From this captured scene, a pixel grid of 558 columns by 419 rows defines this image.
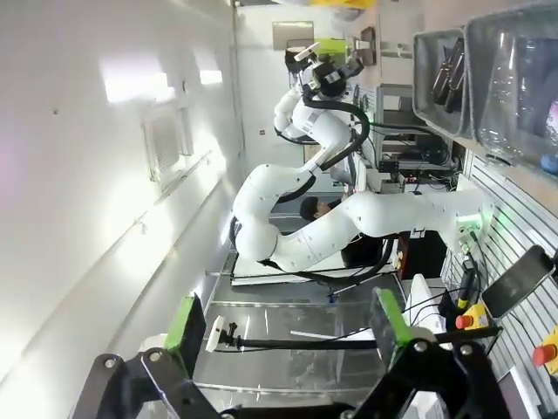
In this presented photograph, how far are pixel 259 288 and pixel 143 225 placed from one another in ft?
5.503

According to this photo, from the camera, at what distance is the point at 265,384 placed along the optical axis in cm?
254.2

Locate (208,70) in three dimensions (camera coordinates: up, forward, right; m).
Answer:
(2.048, 4.027, -1.001)

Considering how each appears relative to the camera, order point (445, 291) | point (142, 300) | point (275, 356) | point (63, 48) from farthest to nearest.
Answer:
point (275, 356) > point (142, 300) > point (63, 48) > point (445, 291)

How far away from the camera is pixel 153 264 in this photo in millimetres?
2543

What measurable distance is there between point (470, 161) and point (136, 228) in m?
2.310

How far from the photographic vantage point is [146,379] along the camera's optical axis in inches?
3.38

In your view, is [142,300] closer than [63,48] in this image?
No

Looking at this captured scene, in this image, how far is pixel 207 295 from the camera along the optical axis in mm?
3524

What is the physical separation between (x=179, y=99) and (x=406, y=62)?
2.359m

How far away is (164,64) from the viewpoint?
9.188 feet

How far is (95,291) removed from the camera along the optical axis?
1797 millimetres

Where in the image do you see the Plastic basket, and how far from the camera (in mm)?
(514, 17), 284 mm

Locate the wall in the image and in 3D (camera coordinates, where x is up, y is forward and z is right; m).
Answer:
[114,175], at (0.302, 2.089, -1.219)

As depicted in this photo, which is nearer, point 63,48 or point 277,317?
point 63,48

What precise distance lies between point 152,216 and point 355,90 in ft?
6.914

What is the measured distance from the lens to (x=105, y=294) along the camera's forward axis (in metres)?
1.896

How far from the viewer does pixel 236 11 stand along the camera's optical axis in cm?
501.6

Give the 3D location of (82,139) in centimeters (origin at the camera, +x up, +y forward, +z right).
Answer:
(50.2, 173.4, -129.3)
